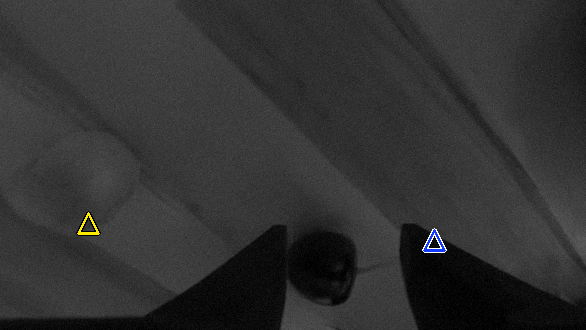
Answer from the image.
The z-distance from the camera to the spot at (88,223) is 0.101 m.
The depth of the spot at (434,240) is 0.090 m.
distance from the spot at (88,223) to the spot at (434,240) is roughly 0.090 m
